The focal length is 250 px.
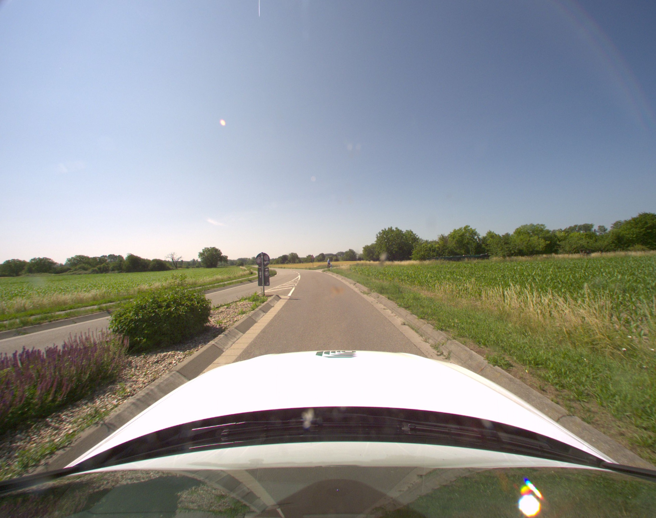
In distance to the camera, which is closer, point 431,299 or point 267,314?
point 267,314

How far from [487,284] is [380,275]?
984cm

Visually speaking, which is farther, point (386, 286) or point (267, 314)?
point (386, 286)

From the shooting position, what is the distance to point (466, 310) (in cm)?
594

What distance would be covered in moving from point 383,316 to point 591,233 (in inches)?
3082

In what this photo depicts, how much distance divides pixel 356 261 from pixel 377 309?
4390cm

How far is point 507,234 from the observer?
4774cm

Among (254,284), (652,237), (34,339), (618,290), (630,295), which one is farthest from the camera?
(652,237)

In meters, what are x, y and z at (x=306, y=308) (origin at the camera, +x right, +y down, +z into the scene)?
(-0.81, 1.59, 7.74)

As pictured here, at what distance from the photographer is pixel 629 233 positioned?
55.0 metres

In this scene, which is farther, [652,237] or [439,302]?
[652,237]

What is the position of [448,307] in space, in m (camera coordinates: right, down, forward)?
(3.05, 1.31, 6.45)

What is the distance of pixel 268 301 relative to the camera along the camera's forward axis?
8.35m

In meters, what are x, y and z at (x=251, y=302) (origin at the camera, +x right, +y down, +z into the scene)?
(-2.78, 1.51, 8.39)

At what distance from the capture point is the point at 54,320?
23.4 ft

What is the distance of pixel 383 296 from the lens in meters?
8.84

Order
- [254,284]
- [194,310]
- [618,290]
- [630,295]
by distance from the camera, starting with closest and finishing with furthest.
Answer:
1. [194,310]
2. [630,295]
3. [618,290]
4. [254,284]

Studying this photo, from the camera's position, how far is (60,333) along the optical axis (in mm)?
6199

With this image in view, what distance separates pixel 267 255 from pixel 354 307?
4537 mm

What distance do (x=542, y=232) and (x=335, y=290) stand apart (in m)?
69.6

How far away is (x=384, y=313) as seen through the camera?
688cm

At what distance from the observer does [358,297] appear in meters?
9.61

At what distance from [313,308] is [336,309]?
74cm
